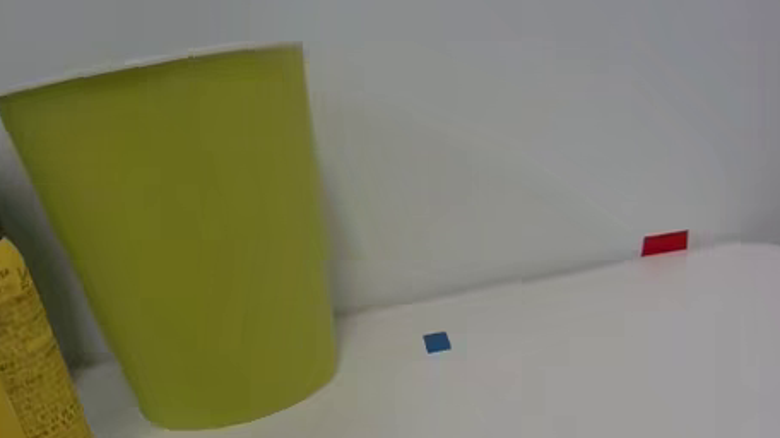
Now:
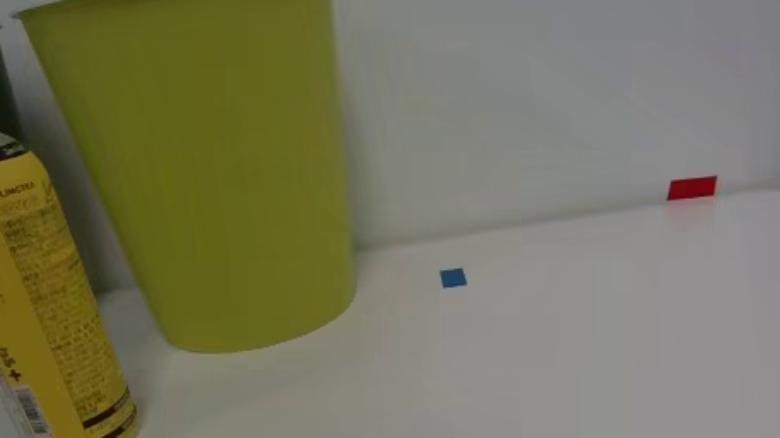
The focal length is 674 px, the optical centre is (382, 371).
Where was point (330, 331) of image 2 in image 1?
[316, 402]
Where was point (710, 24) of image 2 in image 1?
[672, 88]
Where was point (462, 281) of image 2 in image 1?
[446, 344]
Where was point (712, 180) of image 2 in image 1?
[684, 235]
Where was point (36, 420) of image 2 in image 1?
out of view
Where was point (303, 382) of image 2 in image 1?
out of view
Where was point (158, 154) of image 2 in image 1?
[136, 233]
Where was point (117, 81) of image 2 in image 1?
[93, 163]
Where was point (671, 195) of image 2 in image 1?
[645, 251]
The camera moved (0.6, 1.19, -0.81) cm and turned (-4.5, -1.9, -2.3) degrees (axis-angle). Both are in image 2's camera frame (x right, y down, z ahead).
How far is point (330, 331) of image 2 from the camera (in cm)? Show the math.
In image 1: (316, 402)
Lens distortion: small
Corrected for the turn = (316, 402) rotated by (4.5, 1.9, 2.3) degrees = (338, 347)
Disparity in y = 347 - 331 = 16 px
Pixels from centre = 347 - 371 = -24 px
Depth = (focal length · move down - pixels from centre · move ahead) / disparity = (674 · 1.19 - (-24) · (-0.81)) / 16 = (802.06 - 19.44) / 16 = 782.62 / 16 = 48.9 cm
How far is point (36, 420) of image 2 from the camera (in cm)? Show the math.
In image 1: out of view, so can't triangulate
Depth ≈ 34.9 cm
